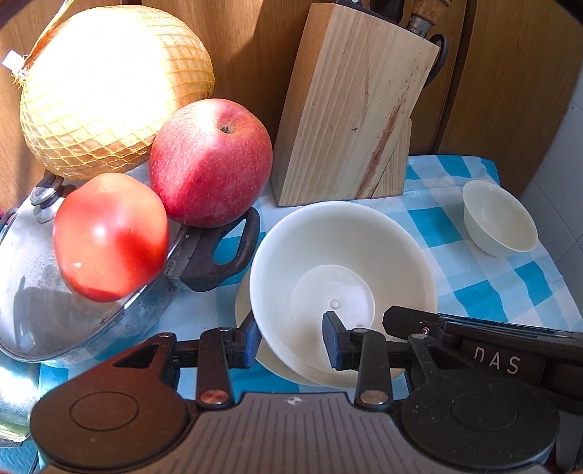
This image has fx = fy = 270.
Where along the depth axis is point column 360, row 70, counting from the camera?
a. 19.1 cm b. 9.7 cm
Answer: a
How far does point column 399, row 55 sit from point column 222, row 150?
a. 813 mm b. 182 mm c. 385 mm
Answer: b
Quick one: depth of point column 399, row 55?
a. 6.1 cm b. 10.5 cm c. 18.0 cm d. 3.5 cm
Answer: c
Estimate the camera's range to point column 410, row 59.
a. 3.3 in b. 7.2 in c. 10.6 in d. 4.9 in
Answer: b
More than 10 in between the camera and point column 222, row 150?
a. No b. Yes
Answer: a
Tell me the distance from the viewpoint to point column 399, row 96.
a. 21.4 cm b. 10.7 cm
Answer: a
